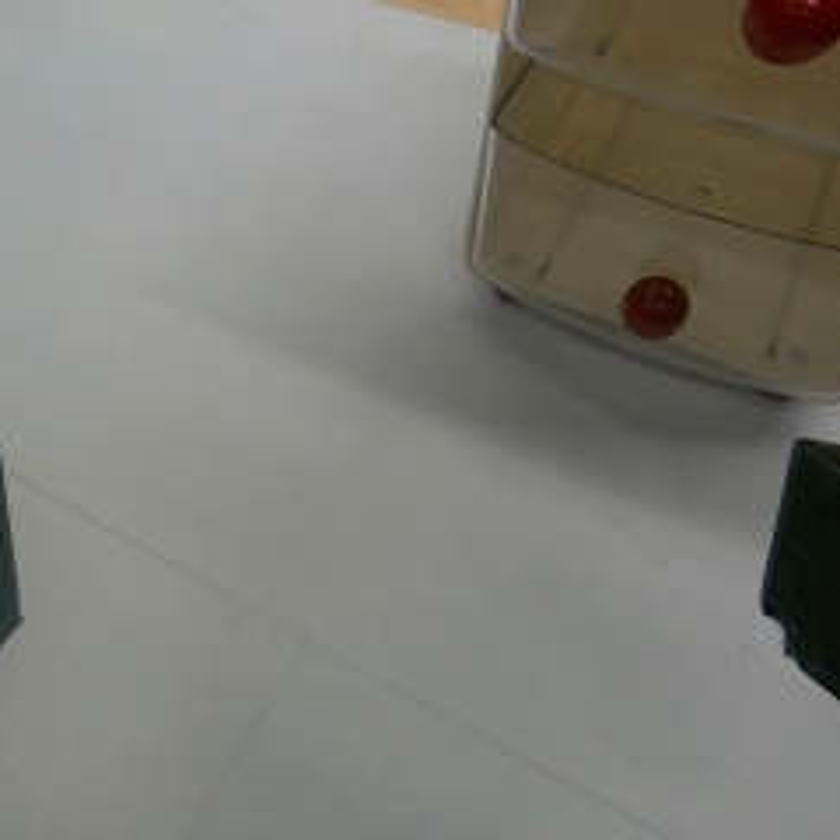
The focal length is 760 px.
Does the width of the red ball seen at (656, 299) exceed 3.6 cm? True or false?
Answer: False.
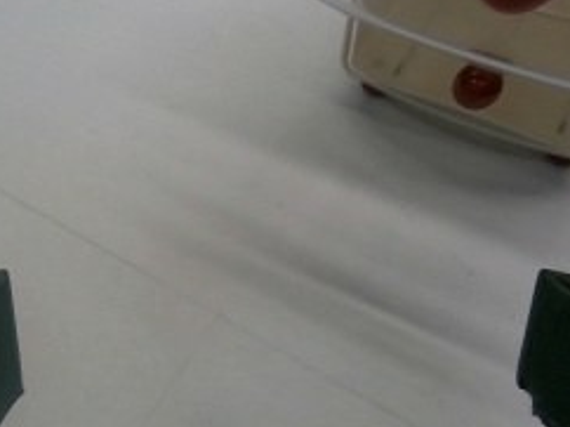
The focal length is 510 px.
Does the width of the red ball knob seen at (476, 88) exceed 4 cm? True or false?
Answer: False.
